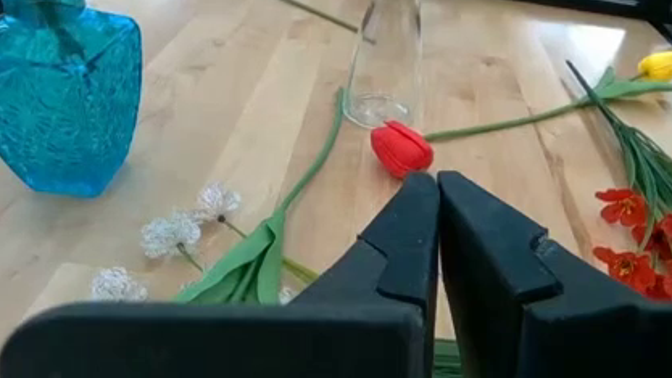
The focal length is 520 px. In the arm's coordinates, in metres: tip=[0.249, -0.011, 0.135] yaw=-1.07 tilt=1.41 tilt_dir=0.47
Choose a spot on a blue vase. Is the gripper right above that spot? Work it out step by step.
Blue vase: at (45, 68)
Spot straight below the gripper: below the image
Gap right in the image ≈ -0.171 m
Gap up in the image ≈ 0.147 m
Image right, in the arm's axes = (cos(yaw), sin(yaw)) = (cos(-1.07), sin(-1.07)) = (0.480, -0.877)
Image up, in the arm's axes = (-sin(yaw), cos(yaw)) = (0.877, 0.480)
Move = gap right · image right + gap up · image up = -0.171 · (0.480, -0.877) + 0.147 · (0.877, 0.480) = (0.047, 0.221) m
New position = tip + move = (0.249, -0.011) + (0.047, 0.221) = (0.296, 0.210) m
Length of the move = √(0.047² + 0.221²) = 0.226 m
Lined up (within 0.02 m)? 0.226 ≥ 0.02, so no
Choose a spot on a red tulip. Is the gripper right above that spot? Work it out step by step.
Red tulip: at (403, 150)
Spot straight below the gripper: below the image
Gap right in the image ≈ 0.017 m
Gap up in the image ≈ 0.202 m
Image right, in the arm's axes = (cos(yaw), sin(yaw)) = (cos(-1.07), sin(-1.07)) = (0.480, -0.877)
Image up, in the arm's axes = (-sin(yaw), cos(yaw)) = (0.877, 0.480)
Move = gap right · image right + gap up · image up = 0.017 · (0.480, -0.877) + 0.202 · (0.877, 0.480) = (0.185, 0.082) m
New position = tip + move = (0.249, -0.011) + (0.185, 0.082) = (0.434, 0.071) m
Length of the move = √(0.185² + 0.082²) = 0.202 m
Lined up (within 0.02 m)? 0.202 ≥ 0.02, so no
